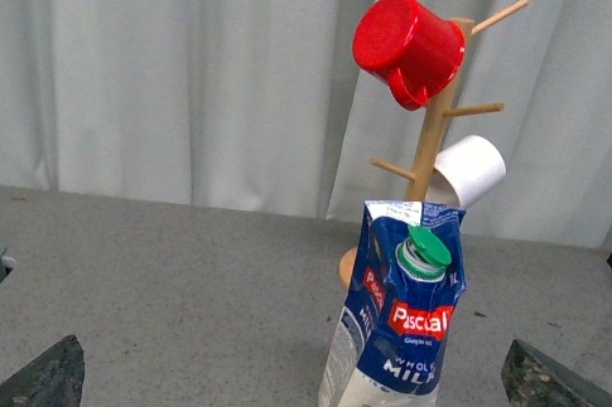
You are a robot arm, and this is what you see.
Q: How long do you think the red mug is in inches?
A: Around 3.6 inches long.
